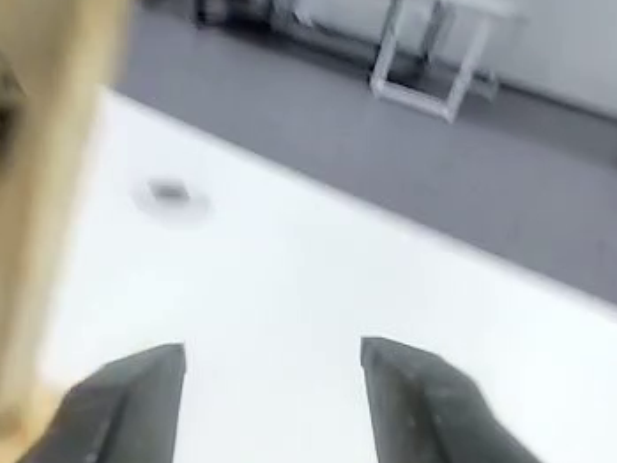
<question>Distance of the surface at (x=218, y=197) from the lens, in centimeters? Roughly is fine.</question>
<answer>The surface at (x=218, y=197) sits about 39 cm away.</answer>
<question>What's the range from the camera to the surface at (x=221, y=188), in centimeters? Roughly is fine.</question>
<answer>About 40 cm.</answer>
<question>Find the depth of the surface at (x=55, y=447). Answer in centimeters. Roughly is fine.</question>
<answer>Roughly 6 cm from the viewpoint.</answer>
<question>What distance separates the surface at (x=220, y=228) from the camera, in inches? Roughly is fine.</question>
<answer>14 in.</answer>
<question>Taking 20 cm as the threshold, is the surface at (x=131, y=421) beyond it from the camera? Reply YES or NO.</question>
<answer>NO.</answer>
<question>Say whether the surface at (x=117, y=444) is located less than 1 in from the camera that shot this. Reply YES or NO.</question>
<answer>NO.</answer>
